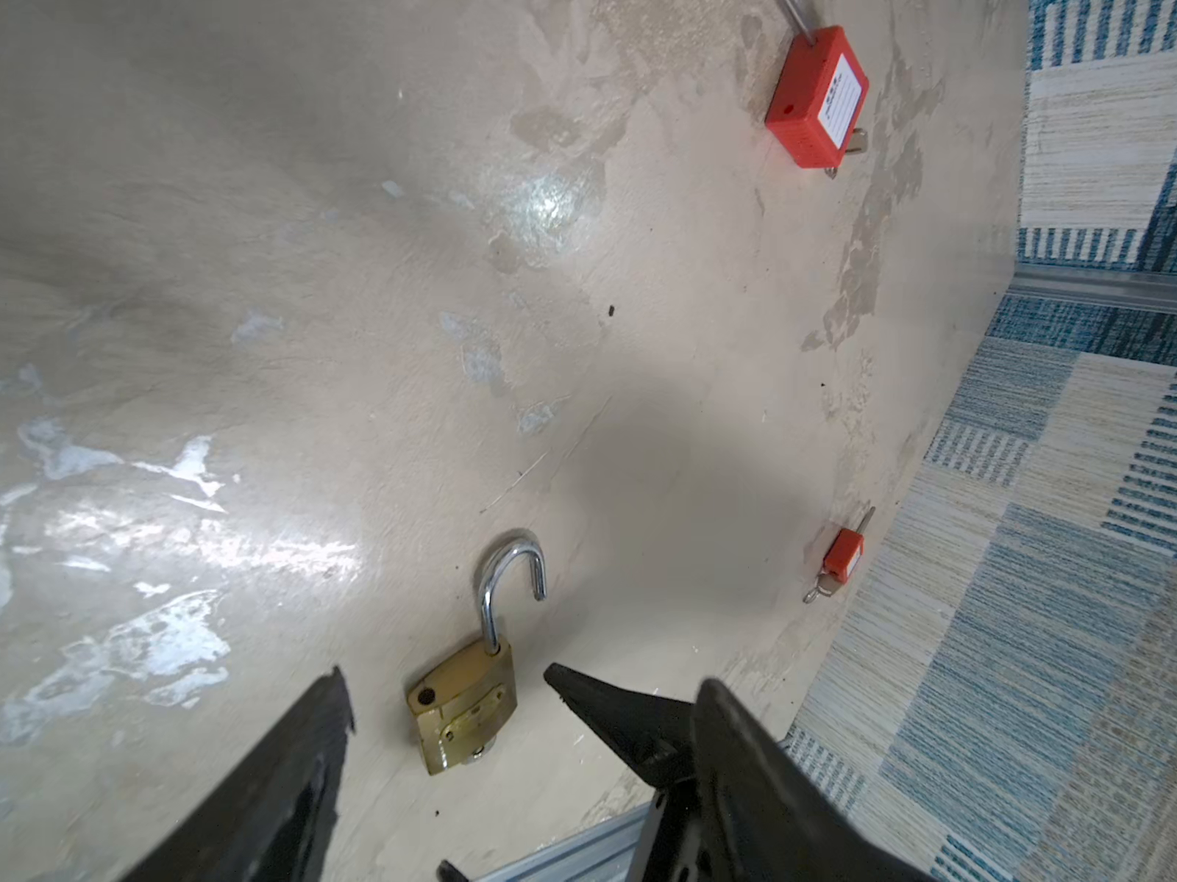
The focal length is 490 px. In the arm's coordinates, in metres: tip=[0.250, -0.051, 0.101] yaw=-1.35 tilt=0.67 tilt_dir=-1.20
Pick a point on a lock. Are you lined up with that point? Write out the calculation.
Lock: at (463, 706)
Going straight down, the gripper lands at: (342, 508)
Gap right in the image ~ 0.034 m
Gap up in the image ~ -0.095 m
Image right, in the arm's axes = (cos(yaw), sin(yaw)) = (cos(-1.35), sin(-1.35)) = (0.219, -0.976)
Image up, in the arm's axes = (-sin(yaw), cos(yaw)) = (0.976, 0.219)
Move = gap right * image right + gap up * image up = 0.034 * (0.219, -0.976) + (-0.095) * (0.976, 0.219) = (-0.085, -0.054) m
New position = tip + move = (0.250, -0.051) + (-0.085, -0.054) = (0.165, -0.105) m
Length of the move = sqrt((-0.085)**2 + (-0.054)**2) = 0.101 m
Lined up (within 0.02 m)? 0.101 >= 0.02, so no
